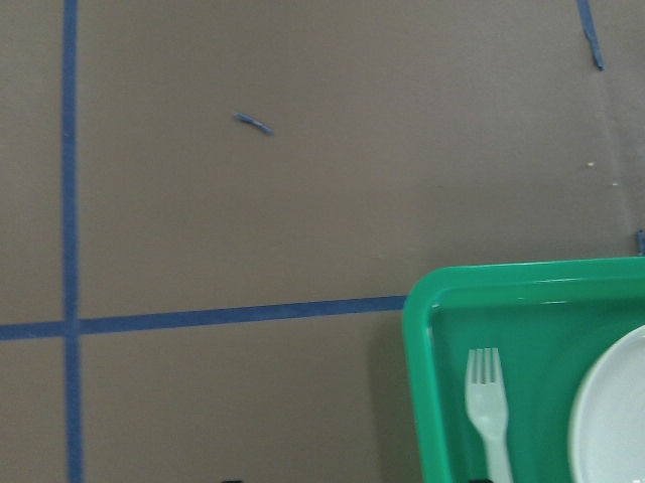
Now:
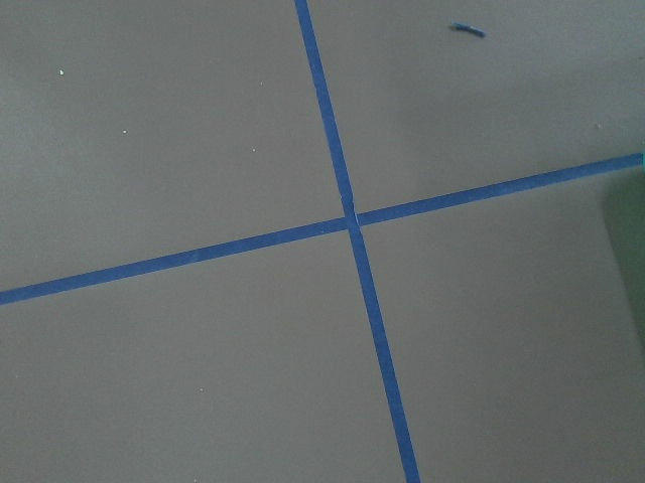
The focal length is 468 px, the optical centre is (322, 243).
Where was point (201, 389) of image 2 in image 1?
out of view
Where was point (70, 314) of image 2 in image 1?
out of view
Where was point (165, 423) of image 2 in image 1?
out of view
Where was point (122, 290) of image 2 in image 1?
out of view
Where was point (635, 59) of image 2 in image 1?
[436, 187]
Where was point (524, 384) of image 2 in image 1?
out of view
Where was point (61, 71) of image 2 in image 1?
out of view
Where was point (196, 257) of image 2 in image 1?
out of view
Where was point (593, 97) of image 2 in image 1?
[379, 222]
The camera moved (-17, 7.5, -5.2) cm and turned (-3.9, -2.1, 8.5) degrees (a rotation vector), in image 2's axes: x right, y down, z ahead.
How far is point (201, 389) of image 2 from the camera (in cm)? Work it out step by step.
Match in image 1: out of view, so can't triangulate
Depth by eye ≈ 35.0 cm
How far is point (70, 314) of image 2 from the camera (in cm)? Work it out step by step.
Match in image 1: out of view, so can't triangulate
Depth by eye ≈ 35.8 cm
